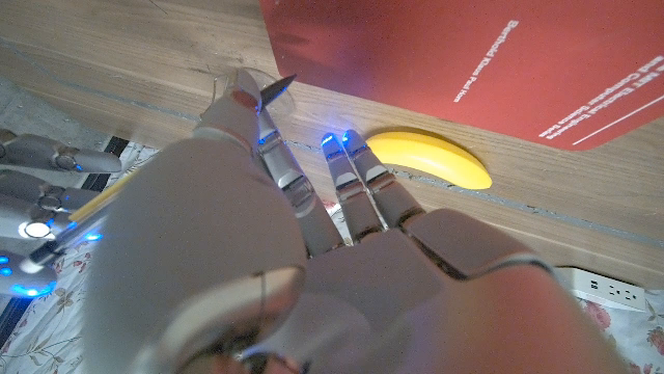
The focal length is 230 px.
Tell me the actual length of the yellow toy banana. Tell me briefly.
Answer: Somewhere around 14.0 cm.
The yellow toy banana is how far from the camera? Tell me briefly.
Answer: Depth: 25.3 cm.
